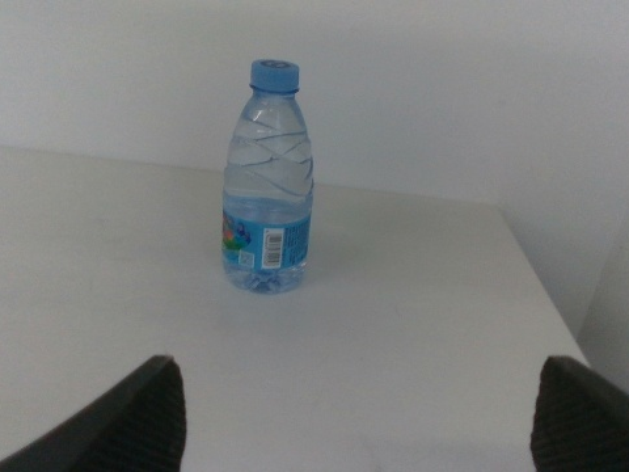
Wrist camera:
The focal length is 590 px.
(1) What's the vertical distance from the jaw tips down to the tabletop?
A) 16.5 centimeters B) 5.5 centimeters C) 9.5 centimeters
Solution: A) 16.5 centimeters
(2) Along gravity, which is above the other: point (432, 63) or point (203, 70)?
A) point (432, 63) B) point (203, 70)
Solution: A) point (432, 63)
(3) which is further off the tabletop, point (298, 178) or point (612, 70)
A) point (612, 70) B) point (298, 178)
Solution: A) point (612, 70)
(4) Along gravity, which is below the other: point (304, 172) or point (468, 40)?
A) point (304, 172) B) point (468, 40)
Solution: A) point (304, 172)
